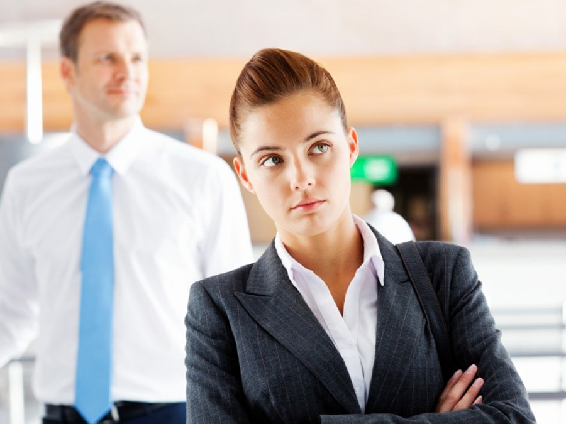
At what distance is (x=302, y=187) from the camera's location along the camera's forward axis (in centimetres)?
126

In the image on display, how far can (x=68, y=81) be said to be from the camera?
2156mm

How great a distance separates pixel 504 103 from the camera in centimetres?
907

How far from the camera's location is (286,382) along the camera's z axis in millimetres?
1285

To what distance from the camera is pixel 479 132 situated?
9.17m

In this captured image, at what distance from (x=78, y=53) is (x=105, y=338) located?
764mm

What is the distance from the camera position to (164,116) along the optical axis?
30.5 ft

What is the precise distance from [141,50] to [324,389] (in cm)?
115

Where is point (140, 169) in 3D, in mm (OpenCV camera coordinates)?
(-388, -117, 2088)

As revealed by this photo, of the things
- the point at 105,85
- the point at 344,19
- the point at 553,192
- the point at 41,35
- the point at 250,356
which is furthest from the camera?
the point at 553,192

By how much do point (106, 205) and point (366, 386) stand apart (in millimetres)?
982

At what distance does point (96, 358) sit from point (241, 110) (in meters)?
0.88

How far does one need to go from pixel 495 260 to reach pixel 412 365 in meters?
7.25

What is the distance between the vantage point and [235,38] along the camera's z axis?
969 centimetres

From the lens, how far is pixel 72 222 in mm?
2057

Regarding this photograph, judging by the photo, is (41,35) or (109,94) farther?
(41,35)

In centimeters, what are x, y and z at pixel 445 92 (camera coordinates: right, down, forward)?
(192, -141, 910)

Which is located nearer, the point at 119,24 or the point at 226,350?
the point at 226,350

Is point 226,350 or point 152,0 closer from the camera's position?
point 226,350

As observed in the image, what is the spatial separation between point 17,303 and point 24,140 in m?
6.66

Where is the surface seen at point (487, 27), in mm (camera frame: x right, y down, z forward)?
(2540, -2295, 9574)

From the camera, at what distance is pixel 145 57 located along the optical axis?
6.77 feet

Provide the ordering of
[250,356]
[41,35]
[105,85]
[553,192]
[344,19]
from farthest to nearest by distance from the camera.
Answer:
[553,192] > [344,19] > [41,35] > [105,85] > [250,356]
